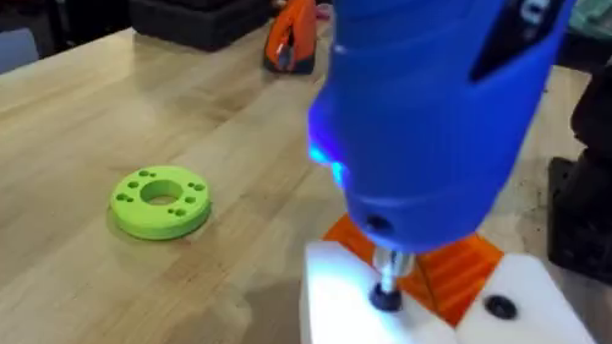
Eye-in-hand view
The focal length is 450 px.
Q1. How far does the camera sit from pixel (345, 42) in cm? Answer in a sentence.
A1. Along the camera's viewing axis, pixel (345, 42) is 11.3 cm out.

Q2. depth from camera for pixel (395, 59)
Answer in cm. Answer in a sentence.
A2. Pixel (395, 59) lies at roughly 10.5 cm from the camera.

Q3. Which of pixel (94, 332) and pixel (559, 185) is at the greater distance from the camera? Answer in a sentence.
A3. Of pixel (94, 332) and pixel (559, 185), the more distant from the viewpoint is pixel (559, 185).

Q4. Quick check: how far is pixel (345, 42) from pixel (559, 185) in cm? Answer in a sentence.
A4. Pixel (559, 185) lies at a distance from pixel (345, 42) of about 48.4 cm.

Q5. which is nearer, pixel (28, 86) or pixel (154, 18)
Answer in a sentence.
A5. Of the two, pixel (28, 86) and pixel (154, 18), the one nearest the camera is pixel (28, 86).

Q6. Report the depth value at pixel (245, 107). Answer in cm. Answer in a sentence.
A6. The range from the camera to pixel (245, 107) is 60.2 cm.

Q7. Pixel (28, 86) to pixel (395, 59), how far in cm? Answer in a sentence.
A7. Pixel (28, 86) and pixel (395, 59) sit about 61.4 cm from each other.

